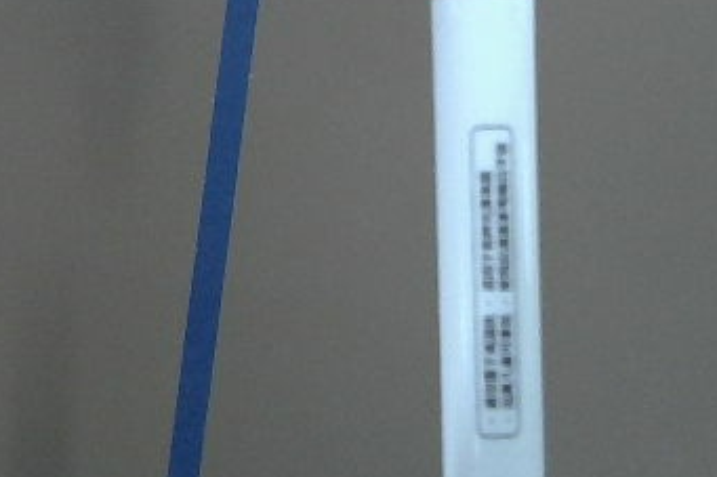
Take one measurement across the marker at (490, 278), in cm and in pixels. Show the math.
Real size ≈ 1.3 cm
Edges: (440, 280), (536, 278)
Size in pixels = sqrt((536 - 440)^2 + (280 - 278)^2) = 96 px
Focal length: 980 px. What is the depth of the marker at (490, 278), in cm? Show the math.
Distance = focal length * real size / size in pixels = 980 * 1.3 / 96 = 13.3 cm
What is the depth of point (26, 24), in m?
0.308
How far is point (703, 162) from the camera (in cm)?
32.8
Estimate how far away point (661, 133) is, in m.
0.327
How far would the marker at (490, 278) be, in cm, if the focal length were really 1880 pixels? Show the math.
Distance = focal length * real size / size in pixels = 1880 * 1.3 / 96 = 25.5 cm
